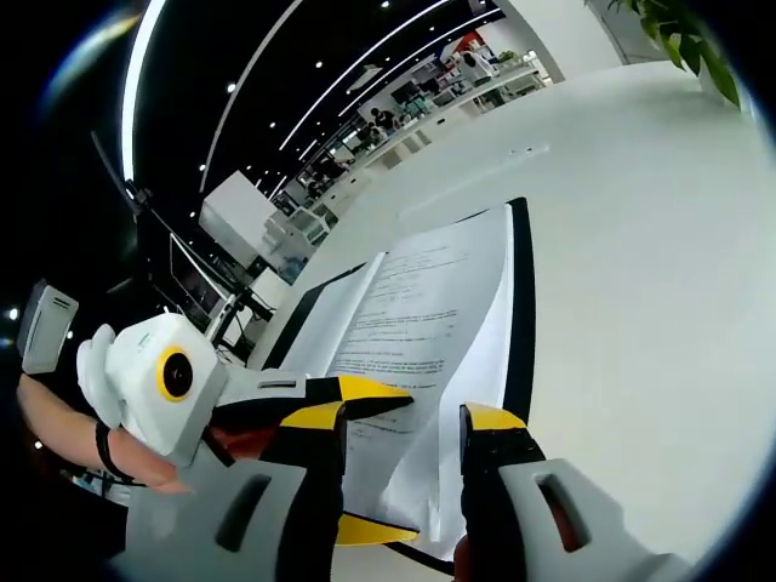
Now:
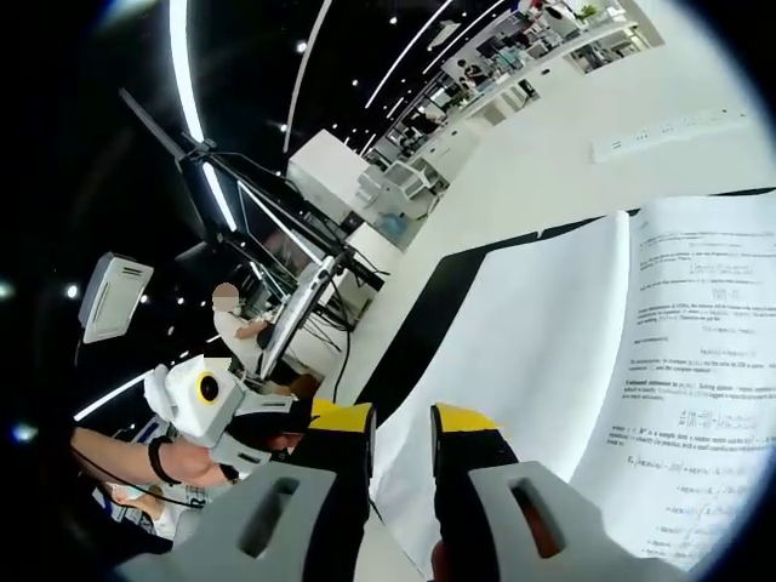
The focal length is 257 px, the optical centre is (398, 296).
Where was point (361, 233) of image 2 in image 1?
[263, 277]
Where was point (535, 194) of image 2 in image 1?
[361, 245]
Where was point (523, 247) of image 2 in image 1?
[340, 281]
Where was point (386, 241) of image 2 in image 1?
[285, 284]
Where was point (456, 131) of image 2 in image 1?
[355, 179]
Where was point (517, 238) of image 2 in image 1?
[340, 276]
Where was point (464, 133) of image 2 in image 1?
[361, 181]
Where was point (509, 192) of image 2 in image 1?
[351, 243]
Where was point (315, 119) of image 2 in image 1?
[232, 160]
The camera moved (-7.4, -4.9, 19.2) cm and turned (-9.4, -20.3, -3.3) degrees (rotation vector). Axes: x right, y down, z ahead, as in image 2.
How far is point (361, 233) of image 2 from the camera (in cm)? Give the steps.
Same point in image 1: (263, 277)
Lens distortion: too large to triangulate
Depth ≈ 192.9 cm
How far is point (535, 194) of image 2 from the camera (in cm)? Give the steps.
Same point in image 1: (361, 245)
Lens distortion: too large to triangulate
Depth ≈ 29.4 cm
